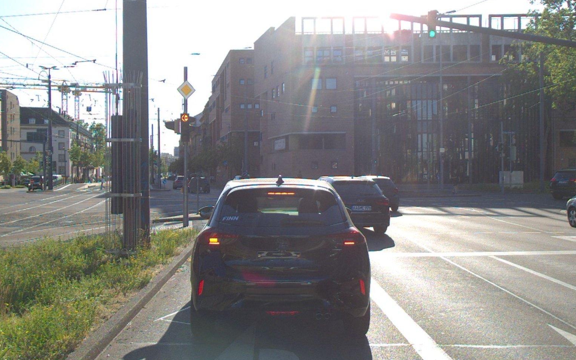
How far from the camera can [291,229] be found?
203 inches

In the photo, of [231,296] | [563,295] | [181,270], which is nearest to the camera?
[231,296]

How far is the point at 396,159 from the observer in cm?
7266

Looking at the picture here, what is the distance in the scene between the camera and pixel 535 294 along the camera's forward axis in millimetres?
7885

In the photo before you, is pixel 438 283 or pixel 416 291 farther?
pixel 438 283

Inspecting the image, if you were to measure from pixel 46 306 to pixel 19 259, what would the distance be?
5.41 m

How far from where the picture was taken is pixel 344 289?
5.16 m

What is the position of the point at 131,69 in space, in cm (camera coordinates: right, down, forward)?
(-279, -187, 1075)

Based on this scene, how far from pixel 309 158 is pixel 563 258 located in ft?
209

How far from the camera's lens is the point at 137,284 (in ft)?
25.4

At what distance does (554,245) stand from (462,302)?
6.96 metres

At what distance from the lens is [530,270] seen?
384 inches

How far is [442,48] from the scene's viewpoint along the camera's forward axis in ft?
259

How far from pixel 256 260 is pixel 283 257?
24 cm

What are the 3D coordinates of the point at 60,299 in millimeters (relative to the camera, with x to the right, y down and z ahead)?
(-2605, 1306, 6959)

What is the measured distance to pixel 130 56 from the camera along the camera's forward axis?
1073 cm

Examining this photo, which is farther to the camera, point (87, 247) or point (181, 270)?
point (87, 247)

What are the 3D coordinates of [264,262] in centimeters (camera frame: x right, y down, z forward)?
(-21, 69, 533)

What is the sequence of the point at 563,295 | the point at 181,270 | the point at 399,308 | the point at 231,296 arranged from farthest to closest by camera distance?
1. the point at 181,270
2. the point at 563,295
3. the point at 399,308
4. the point at 231,296

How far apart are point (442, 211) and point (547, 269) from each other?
15696 millimetres

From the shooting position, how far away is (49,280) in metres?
8.45

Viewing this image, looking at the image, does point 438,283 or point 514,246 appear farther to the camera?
point 514,246

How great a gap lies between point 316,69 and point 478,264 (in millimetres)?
65702
